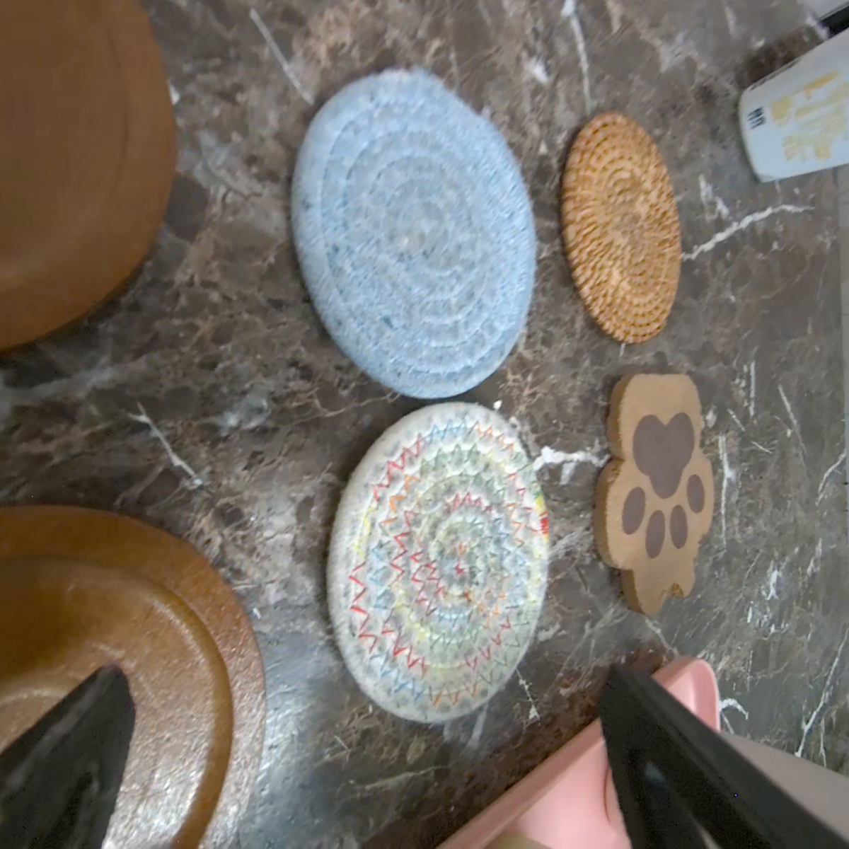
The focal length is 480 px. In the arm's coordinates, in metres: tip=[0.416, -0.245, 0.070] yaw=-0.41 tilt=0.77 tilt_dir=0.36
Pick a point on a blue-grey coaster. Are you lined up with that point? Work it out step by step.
Blue-grey coaster: at (413, 216)
Where the gripper would land if it went straight down: (264, 614)
Error right in the picture ~ 0.050 m
Error up in the picture ~ 0.119 m
Picture right, in the arm's axes = (cos(yaw), sin(yaw)) = (cos(-0.41), sin(-0.41)) = (0.917, -0.399)
Picture up, in the arm's axes = (-sin(yaw), cos(yaw)) = (0.399, 0.917)
Move = error right * picture right + error up * picture up = 0.050 * (0.917, -0.399) + 0.119 * (0.399, 0.917) = (0.093, 0.089) m
New position = tip + move = (0.416, -0.245) + (0.093, 0.089) = (0.509, -0.156) m
Distance to move = sqrt(0.093**2 + 0.089**2) = 0.129 m
Lined up (within 0.02 m)? 0.129 >= 0.02, so no
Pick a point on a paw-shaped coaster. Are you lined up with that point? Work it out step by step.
Paw-shaped coaster: at (654, 490)
Where the gripper would land if it went straight down: (264, 614)
Error right in the picture ~ 0.215 m
Error up in the picture ~ 0.023 m
Picture right, in the arm's axes = (cos(yaw), sin(yaw)) = (cos(-0.41), sin(-0.41)) = (0.917, -0.399)
Picture up, in the arm's axes = (-sin(yaw), cos(yaw)) = (0.399, 0.917)
Move = error right * picture right + error up * picture up = 0.215 * (0.917, -0.399) + 0.023 * (0.399, 0.917) = (0.206, -0.065) m
New position = tip + move = (0.416, -0.245) + (0.206, -0.065) = (0.622, -0.310) m
Distance to move = sqrt(0.206**2 + (-0.065)**2) = 0.216 m
Lined up (within 0.02 m)? 0.216 >= 0.02, so no
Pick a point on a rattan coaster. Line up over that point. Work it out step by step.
Rattan coaster: at (621, 219)
Where the gripper would land if it went straight down: (264, 614)
Error right in the picture ~ 0.184 m
Error up in the picture ~ 0.151 m
Picture right, in the arm's axes = (cos(yaw), sin(yaw)) = (cos(-0.41), sin(-0.41)) = (0.917, -0.399)
Picture up, in the arm's axes = (-sin(yaw), cos(yaw)) = (0.399, 0.917)
Move = error right * picture right + error up * picture up = 0.184 * (0.917, -0.399) + 0.151 * (0.399, 0.917) = (0.229, 0.065) m
New position = tip + move = (0.416, -0.245) + (0.229, 0.065) = (0.645, -0.180) m
Distance to move = sqrt(0.229**2 + 0.065**2) = 0.238 m
Lined up already (within 0.02 m)? 0.238 >= 0.02, so no
